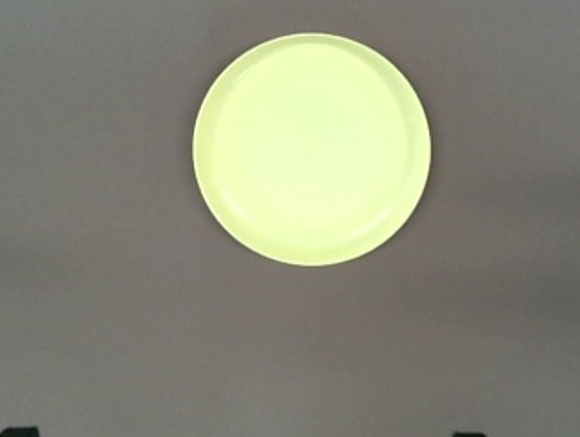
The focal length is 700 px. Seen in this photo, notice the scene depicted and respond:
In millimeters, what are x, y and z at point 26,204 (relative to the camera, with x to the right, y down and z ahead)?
(-222, -12, 585)

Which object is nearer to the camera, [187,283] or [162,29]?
[162,29]

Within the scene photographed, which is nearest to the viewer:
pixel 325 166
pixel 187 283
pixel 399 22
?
pixel 399 22

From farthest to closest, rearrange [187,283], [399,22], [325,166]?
[187,283]
[325,166]
[399,22]

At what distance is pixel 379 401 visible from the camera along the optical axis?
0.627 m

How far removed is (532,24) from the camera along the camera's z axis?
0.520 metres

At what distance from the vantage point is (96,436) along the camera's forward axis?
25.69 inches

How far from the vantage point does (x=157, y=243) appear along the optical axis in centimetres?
59.1

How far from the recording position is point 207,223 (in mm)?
583

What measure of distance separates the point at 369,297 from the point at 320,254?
6.1 centimetres

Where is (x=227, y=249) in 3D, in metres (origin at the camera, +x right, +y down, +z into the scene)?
(-0.053, 0.025, 0.589)

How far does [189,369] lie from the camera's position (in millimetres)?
626

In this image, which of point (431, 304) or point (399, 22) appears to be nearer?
point (399, 22)

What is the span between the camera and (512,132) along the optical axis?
54.6 cm

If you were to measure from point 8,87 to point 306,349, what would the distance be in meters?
0.331

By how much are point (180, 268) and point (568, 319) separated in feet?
1.096

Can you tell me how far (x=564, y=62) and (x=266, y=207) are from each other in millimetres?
260

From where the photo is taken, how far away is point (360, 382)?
24.45 inches

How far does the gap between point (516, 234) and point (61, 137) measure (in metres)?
0.381

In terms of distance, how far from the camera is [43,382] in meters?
0.637

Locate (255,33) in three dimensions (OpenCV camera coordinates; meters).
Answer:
(-0.026, -0.143, 0.532)

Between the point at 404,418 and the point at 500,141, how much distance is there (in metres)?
0.262

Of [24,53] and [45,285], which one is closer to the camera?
[24,53]
